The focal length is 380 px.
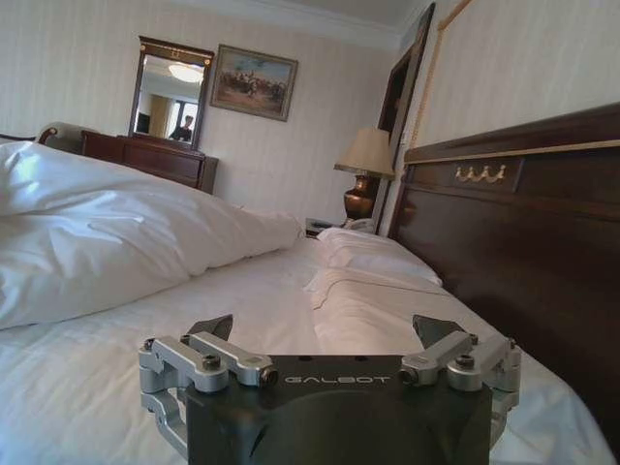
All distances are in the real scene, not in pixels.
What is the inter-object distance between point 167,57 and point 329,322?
3.785m

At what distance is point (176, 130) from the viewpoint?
3899mm

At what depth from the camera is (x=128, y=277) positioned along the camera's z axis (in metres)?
0.813

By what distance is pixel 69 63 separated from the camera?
12.525 ft

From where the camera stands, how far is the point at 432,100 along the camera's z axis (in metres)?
2.198

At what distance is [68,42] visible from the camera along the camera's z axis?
3.785 m

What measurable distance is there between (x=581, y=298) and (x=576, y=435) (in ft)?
0.952

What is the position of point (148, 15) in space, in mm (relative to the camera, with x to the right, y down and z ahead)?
(-1557, -2183, 3744)

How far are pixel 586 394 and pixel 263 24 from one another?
13.105ft

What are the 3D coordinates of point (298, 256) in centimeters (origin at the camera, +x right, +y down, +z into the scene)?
(-2.8, 9.2, 165.6)

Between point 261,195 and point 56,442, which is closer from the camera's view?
point 56,442

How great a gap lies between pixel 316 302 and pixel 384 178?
1.765 m

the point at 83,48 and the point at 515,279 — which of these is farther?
the point at 83,48

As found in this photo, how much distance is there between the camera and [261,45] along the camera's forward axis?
12.423ft

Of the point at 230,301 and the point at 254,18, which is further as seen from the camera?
the point at 254,18

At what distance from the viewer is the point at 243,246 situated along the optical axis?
4.114ft

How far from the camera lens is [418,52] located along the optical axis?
8.939 ft
